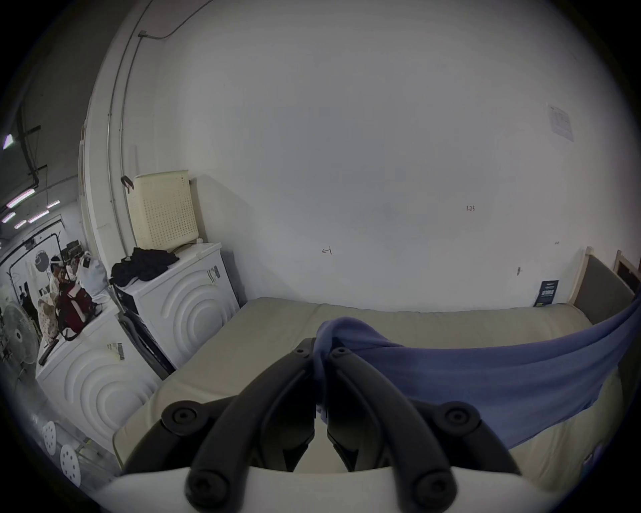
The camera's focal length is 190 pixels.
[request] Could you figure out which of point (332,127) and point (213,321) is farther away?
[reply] Point (213,321).
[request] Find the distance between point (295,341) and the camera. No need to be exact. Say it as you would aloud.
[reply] Seventy-two centimetres.
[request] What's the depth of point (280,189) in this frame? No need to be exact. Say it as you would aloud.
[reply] Eighty-seven centimetres.
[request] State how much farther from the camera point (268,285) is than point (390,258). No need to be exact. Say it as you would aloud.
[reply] Thirty-three centimetres.
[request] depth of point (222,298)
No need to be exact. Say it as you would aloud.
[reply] One hundred one centimetres.
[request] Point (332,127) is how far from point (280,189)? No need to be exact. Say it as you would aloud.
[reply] Thirty-eight centimetres.
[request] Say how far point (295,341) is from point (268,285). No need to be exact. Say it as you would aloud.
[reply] Fifty-one centimetres.
